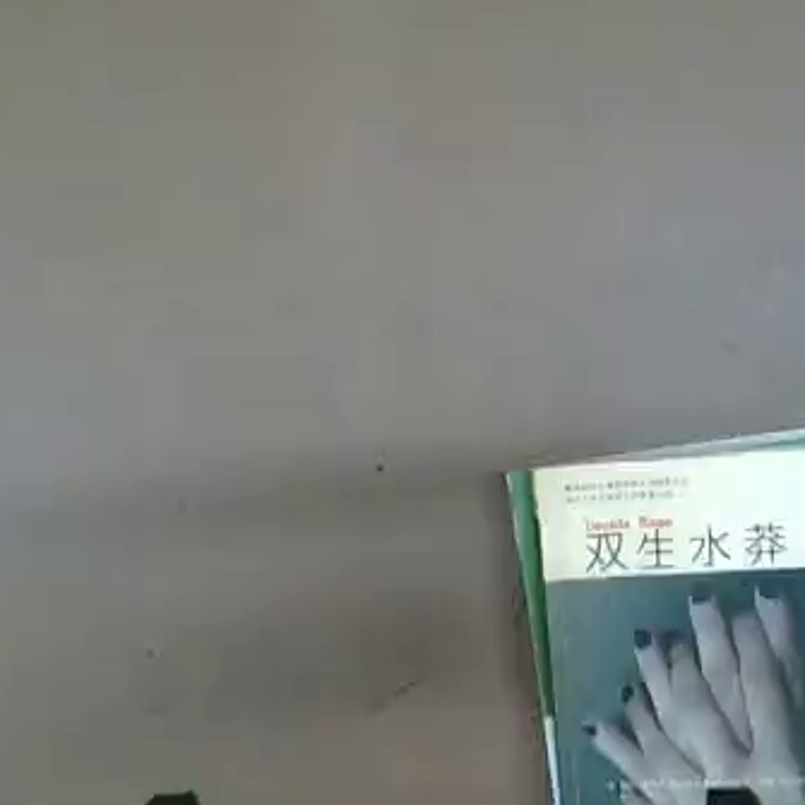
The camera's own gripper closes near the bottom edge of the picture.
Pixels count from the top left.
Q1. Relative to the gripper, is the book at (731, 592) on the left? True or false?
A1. false

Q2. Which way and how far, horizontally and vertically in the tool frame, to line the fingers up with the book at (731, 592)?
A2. right by 102 millimetres; down by 24 millimetres

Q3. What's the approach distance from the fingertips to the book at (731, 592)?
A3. 245 millimetres

